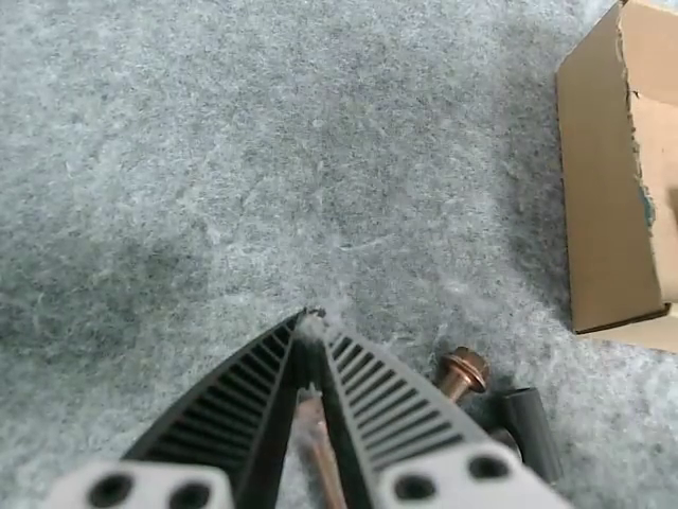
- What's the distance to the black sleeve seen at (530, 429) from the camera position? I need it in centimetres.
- 17.7 centimetres
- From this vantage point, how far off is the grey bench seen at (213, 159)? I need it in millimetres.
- 203 millimetres
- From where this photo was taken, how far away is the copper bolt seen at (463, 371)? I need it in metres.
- 0.181 metres
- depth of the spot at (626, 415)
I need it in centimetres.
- 20.2 centimetres
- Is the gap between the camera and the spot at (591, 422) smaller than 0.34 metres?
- Yes
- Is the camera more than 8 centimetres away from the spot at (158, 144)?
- Yes
